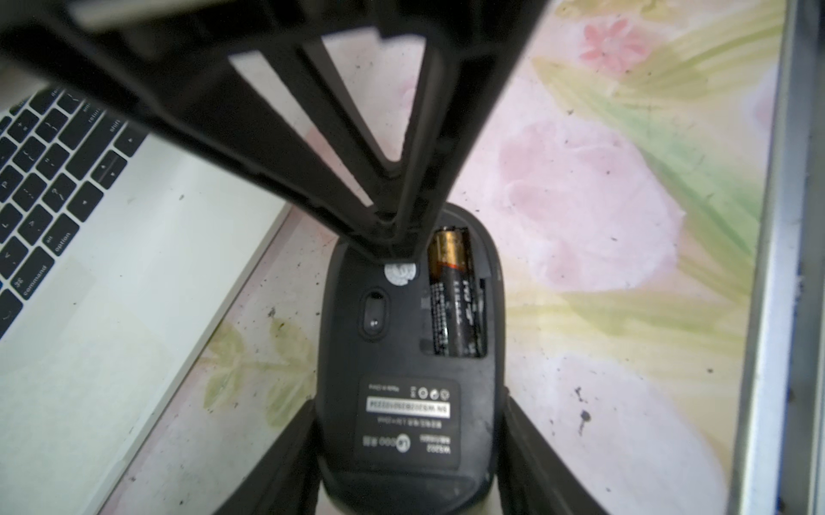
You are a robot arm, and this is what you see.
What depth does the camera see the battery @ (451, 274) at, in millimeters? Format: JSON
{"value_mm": 94}
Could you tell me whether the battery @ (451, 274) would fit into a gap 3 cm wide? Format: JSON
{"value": true}
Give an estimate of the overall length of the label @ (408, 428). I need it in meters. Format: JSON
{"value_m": 0.028}
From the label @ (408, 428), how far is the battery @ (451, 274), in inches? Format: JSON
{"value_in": 1.7}
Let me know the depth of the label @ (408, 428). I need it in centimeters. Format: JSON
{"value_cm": 7.8}
